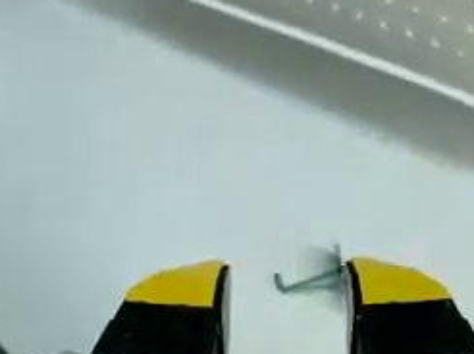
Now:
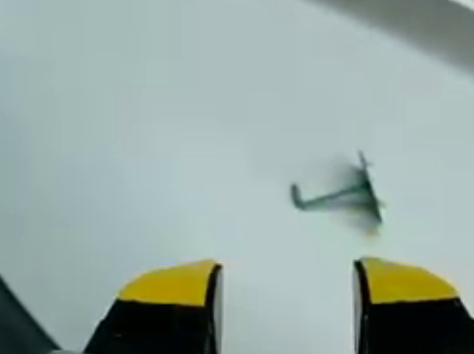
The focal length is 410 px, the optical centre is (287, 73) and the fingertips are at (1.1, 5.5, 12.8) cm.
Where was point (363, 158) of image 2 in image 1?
[336, 245]
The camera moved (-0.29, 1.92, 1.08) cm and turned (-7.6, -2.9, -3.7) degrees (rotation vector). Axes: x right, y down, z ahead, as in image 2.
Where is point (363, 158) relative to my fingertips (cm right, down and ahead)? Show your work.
Match in image 1: (336, 245)
Lens distortion: too large to triangulate
Depth ≈ 21.6 cm
Right of the camera ≈ 4.1 cm
Down from the camera ≈ 4.7 cm
From the fingertips = (right, down, depth) − fingertips = (4.1, 4.7, 21.6) − (1.1, 5.5, 12.8) = (3.0, -0.8, 8.8) cm
Would the fingertips close on that exact spot? no
